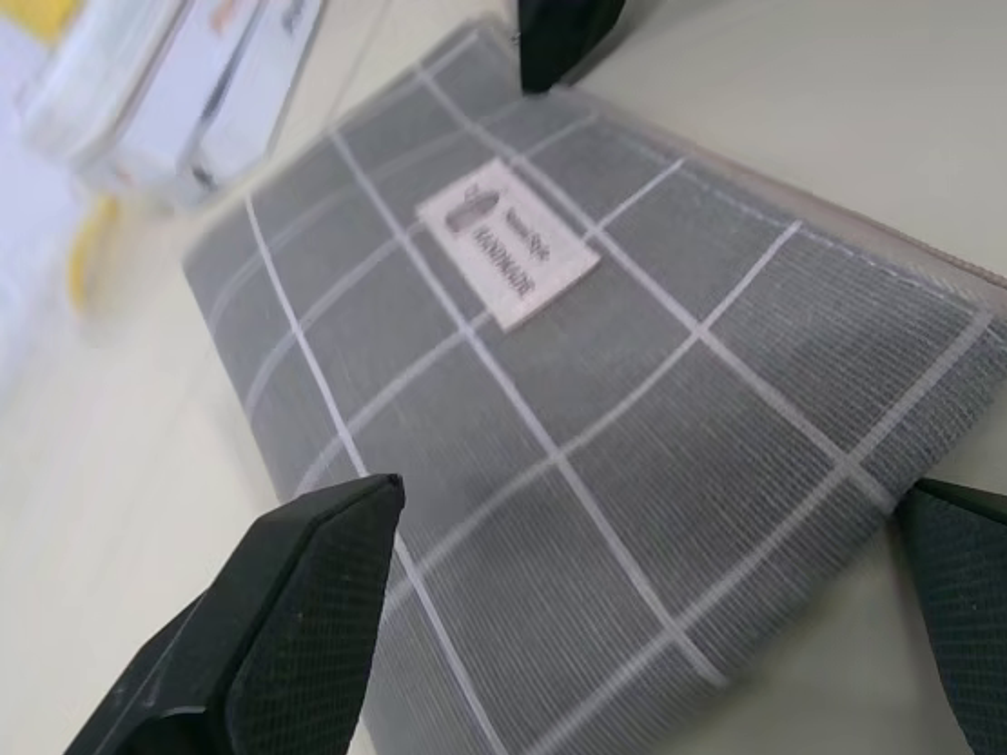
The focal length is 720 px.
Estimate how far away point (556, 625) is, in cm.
10.6
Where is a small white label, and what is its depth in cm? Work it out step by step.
Pixel: (518, 254)
Endpoints: (461, 271), (547, 207)
Span in the image = √((547 - 461)² + (271 - 207)²) = 107 px
Real span ≈ 2.3 cm
Depth = focal length · real span / span in the image = 720 · 2.3 / 107 = 15.5 cm
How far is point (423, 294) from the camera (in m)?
0.156
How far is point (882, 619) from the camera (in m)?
0.093
